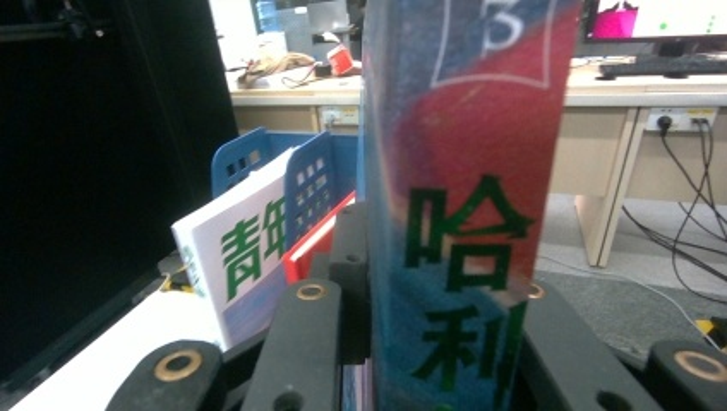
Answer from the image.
Q1. Which one is more distant from the lens: the spot at (206, 146) or the spot at (280, 110)?
A1. The spot at (280, 110)

Q2. Guess how far the spot at (47, 351) is from the lens. Measure in feet.
A2. About 4.0 feet

Q3. I'd like to know which is nearer the camera: the spot at (112, 355) or the spot at (719, 216).
A3. The spot at (112, 355)

Q4. depth from camera for the spot at (657, 288)
Measure in feet.
A4. About 4.6 feet

Q5. Tell me the distance from the viewpoint to the spot at (95, 158). Measure in feet.
A5. About 4.0 feet

